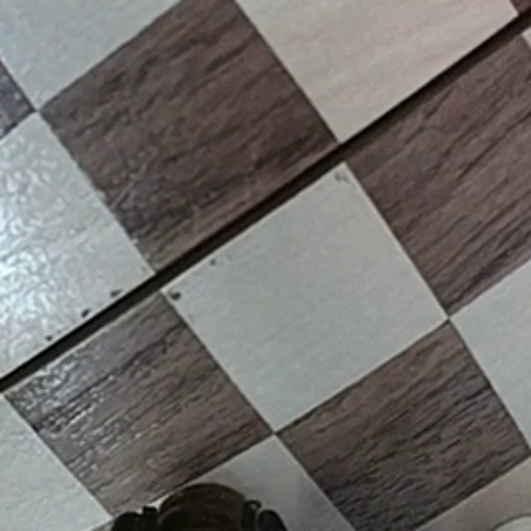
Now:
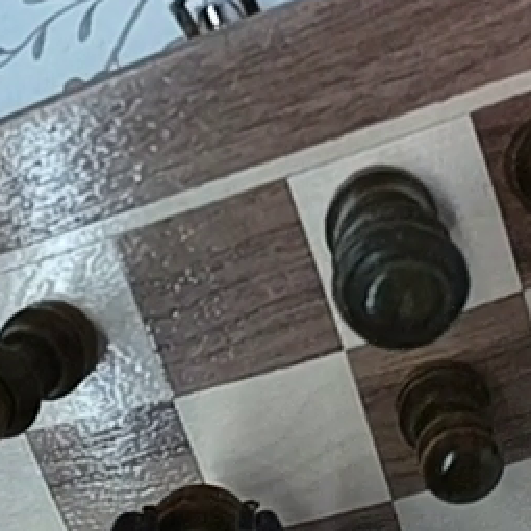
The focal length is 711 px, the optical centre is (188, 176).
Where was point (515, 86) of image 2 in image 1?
out of view
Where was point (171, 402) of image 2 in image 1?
out of view
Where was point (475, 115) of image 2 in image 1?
out of view
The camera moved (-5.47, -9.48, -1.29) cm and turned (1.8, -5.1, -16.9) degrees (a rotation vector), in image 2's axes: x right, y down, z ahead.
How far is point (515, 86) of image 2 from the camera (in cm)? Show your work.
Match in image 1: out of view, so can't triangulate
Depth by eye ≈ 10.2 cm
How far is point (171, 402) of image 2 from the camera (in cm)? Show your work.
Match in image 1: out of view, so can't triangulate
Depth by eye ≈ 11.8 cm
